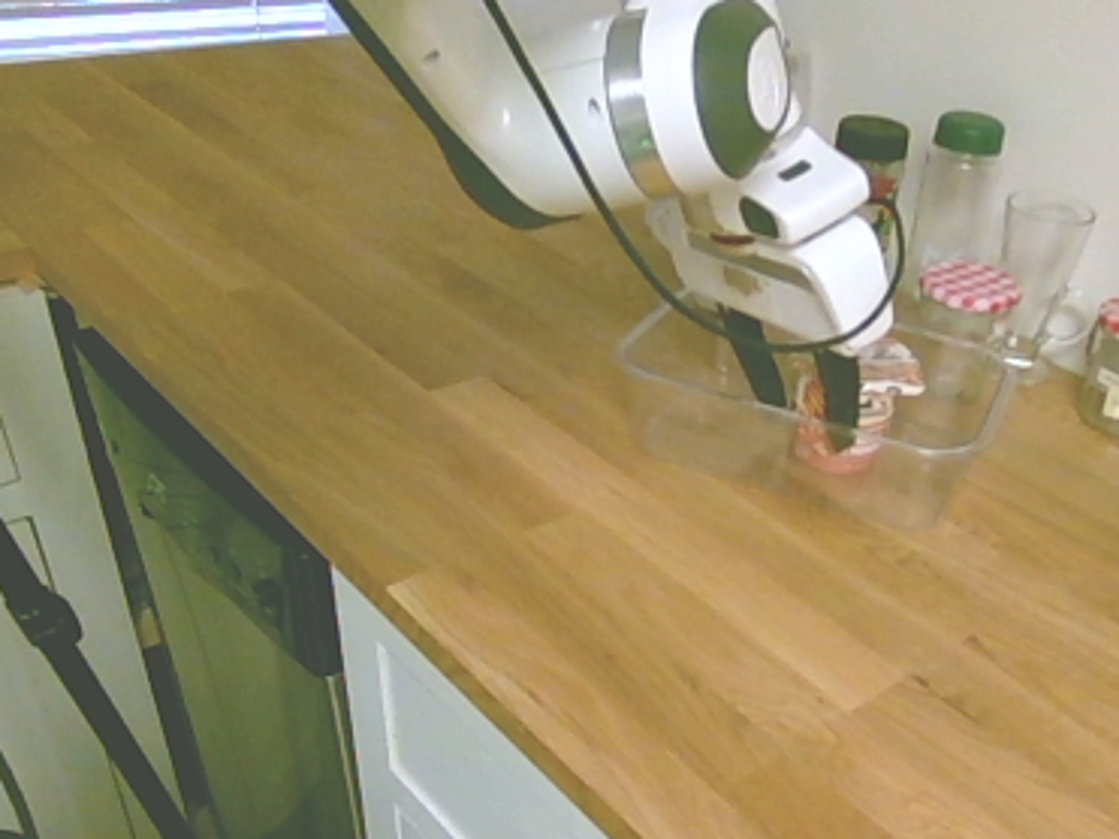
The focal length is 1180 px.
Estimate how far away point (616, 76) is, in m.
0.582
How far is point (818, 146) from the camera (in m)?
0.701
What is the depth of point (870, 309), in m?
0.704
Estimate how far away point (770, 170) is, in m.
0.689
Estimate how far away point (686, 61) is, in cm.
57.0
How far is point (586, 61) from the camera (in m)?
0.589
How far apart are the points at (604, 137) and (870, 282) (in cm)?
18.4
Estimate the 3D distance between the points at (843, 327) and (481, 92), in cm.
24.2
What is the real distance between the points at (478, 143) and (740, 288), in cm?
23.3
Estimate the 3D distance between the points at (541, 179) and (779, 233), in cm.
14.1
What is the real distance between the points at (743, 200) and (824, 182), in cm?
4.8
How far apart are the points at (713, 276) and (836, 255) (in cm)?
15.0
